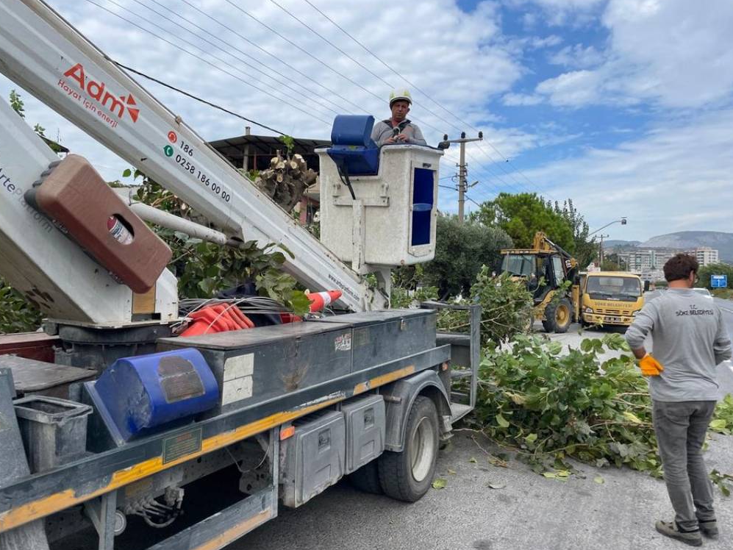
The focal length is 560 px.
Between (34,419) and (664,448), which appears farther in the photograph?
(664,448)

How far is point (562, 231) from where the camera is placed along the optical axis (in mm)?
44780

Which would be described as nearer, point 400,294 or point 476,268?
point 400,294

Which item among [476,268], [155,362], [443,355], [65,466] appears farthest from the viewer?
[476,268]

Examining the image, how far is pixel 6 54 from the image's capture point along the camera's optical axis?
109 inches

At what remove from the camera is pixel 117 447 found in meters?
2.31

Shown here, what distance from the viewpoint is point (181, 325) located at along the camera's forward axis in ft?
11.6

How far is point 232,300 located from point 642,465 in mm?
4376

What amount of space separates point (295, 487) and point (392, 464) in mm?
1434

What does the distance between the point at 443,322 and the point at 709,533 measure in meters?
3.68

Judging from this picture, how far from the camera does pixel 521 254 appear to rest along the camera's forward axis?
776 inches

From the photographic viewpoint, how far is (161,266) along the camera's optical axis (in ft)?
10.2

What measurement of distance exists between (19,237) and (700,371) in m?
4.51

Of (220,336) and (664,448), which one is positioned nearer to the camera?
(220,336)

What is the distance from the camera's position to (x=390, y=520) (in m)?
4.42

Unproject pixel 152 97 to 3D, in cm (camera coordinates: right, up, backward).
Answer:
(-133, 111, -350)

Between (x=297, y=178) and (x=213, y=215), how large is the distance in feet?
14.8

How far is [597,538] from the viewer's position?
4.24 m

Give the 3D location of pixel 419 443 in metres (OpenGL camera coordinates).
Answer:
(0.47, -1.48, -4.95)

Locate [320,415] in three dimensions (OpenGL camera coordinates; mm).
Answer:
(-298, -901, -3617)

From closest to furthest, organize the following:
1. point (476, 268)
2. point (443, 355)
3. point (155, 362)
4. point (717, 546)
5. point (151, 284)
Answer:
point (155, 362) < point (151, 284) < point (717, 546) < point (443, 355) < point (476, 268)

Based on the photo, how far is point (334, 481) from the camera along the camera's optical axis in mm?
3670

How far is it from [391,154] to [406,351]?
189cm
